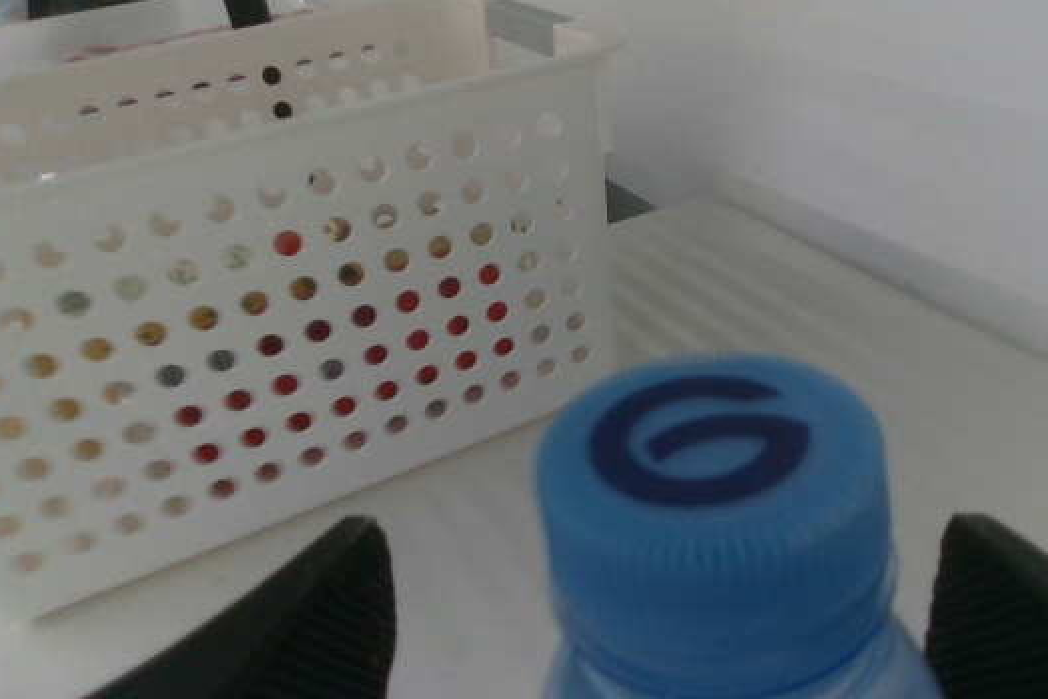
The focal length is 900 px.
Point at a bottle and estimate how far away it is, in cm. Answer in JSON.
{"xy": [663, 590], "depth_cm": 25.2}
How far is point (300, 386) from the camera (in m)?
0.311
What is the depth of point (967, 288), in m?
0.411
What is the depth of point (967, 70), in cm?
36.9
